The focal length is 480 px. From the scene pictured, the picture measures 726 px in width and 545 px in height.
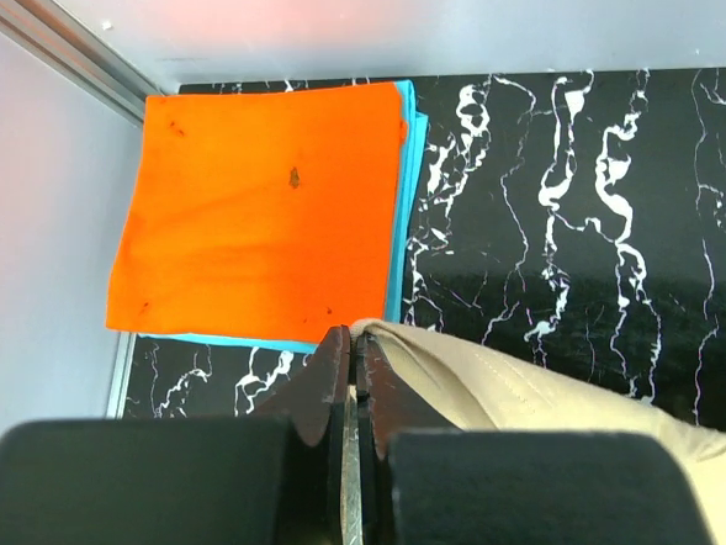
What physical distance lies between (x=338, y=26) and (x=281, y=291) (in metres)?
0.196

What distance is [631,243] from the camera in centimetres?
33.8

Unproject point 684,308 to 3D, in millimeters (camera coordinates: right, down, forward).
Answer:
(218, 25, 322)

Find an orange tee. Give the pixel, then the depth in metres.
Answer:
(261, 201), 0.375 metres

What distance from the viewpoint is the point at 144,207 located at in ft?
1.289

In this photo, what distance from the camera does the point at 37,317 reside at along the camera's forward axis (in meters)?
0.377

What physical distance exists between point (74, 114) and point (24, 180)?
0.075 metres

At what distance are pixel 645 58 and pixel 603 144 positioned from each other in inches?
2.63

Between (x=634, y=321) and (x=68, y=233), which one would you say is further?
(x=68, y=233)

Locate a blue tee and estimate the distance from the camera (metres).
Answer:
[413,139], 0.378 metres

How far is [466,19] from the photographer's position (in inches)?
12.85

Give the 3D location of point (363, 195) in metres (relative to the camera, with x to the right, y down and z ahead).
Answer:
(0.000, -0.057, 0.359)

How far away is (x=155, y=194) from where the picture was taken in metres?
0.394

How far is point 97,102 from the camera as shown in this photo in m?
0.419

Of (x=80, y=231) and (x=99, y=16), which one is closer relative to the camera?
(x=99, y=16)

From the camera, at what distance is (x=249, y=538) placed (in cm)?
3.1

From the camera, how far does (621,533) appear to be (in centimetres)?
3.0

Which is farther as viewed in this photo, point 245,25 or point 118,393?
point 118,393

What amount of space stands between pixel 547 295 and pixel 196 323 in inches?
10.29
